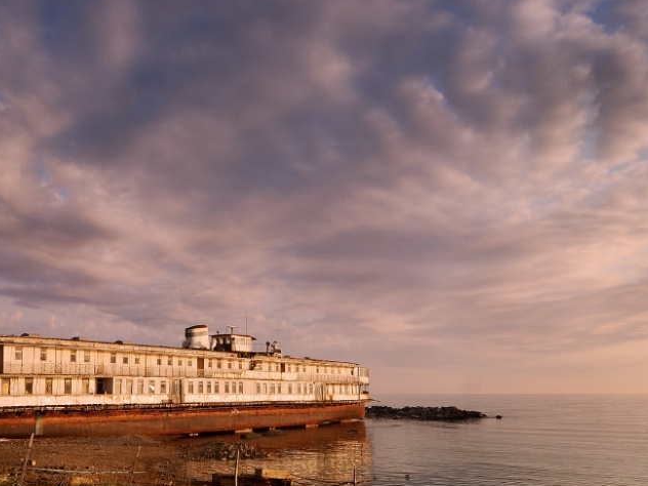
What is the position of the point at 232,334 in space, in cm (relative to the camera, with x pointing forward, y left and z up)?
(7903, 1186, -1185)

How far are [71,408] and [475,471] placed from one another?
1335 inches

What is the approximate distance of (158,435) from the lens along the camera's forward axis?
2302 inches

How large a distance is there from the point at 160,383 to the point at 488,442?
40.7 m

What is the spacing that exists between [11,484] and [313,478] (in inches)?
912

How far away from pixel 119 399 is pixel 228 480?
26.8m

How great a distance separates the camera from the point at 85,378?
56.8m

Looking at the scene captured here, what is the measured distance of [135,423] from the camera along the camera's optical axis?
5653 cm

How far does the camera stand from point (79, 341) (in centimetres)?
5610

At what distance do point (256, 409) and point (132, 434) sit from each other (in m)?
19.6

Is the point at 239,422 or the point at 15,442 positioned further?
the point at 239,422

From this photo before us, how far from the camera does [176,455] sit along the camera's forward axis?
163 feet

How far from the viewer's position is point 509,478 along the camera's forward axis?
4765 centimetres

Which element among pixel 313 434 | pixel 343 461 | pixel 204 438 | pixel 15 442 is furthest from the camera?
pixel 313 434

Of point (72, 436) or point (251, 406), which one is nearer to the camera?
point (72, 436)

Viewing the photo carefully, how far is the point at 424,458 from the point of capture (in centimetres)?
5868

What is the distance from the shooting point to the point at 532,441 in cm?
8033

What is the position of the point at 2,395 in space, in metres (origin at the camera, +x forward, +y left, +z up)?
(49.98, 26.29, -12.53)

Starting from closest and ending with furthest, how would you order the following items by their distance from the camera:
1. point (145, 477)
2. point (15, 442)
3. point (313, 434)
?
point (145, 477) → point (15, 442) → point (313, 434)

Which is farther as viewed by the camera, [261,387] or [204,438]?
[261,387]

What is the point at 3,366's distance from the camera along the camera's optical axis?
50.7 metres

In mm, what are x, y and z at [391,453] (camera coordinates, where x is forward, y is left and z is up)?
(62864, -6512, -21035)

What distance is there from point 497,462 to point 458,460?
3380 millimetres
